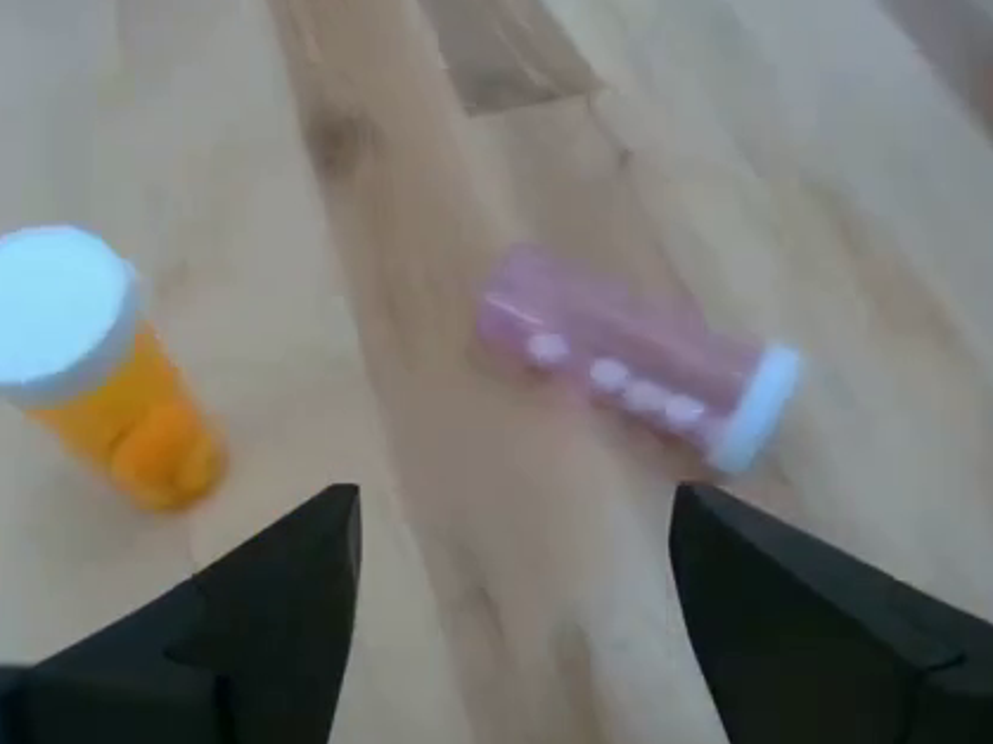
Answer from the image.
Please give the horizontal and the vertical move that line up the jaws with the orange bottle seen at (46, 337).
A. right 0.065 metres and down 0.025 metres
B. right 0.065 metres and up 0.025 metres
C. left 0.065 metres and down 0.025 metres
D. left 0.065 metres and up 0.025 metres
D.
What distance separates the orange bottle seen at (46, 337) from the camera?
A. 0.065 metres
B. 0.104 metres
B.
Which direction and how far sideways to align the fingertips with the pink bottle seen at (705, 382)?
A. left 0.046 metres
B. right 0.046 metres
B.
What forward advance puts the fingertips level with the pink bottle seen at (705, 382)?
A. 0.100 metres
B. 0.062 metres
B.
